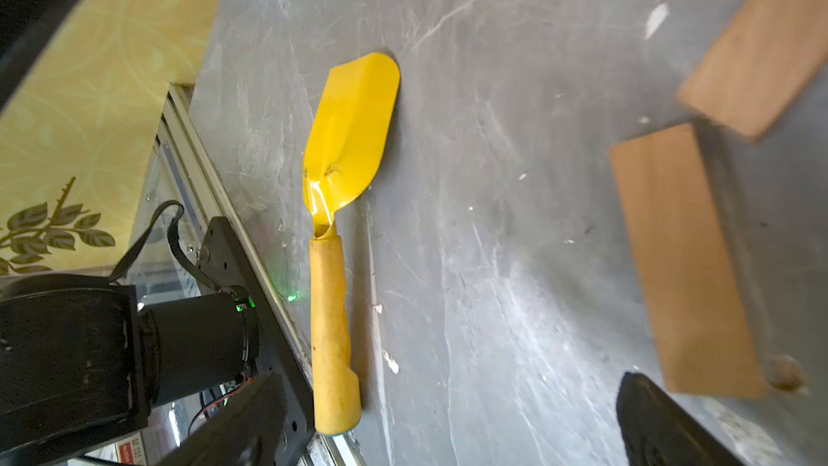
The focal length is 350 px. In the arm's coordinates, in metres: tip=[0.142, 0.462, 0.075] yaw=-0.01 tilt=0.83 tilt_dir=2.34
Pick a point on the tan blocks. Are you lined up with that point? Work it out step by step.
Tan blocks: pixel (686, 256)
Spot straight below the gripper: (538, 336)
Offset right in the picture ≈ 0.052 m
Offset up in the picture ≈ 0.035 m
Picture right, in the arm's axes = (cos(yaw), sin(yaw)) = (cos(-0.01), sin(-0.01)) = (1.000, -0.010)
Picture up, in the arm's axes = (-sin(yaw), cos(yaw)) = (0.010, 1.000)
Move = offset right × picture right + offset up × picture up = 0.052 × (1.000, -0.010) + 0.035 × (0.010, 1.000) = (0.052, 0.034) m
Target = tip + move = (0.142, 0.462) + (0.052, 0.034) = (0.194, 0.496) m
Distance to move = √(0.052² + 0.034²) = 0.062 m
Lined up (within 0.02 m)? 0.062 ≥ 0.02, so no
